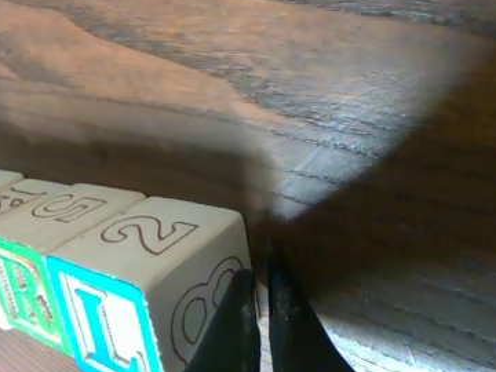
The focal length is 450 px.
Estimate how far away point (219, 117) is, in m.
0.09
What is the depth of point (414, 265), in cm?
7.8
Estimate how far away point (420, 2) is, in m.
0.07
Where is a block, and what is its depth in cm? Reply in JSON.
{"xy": [142, 273], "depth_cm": 8.1}
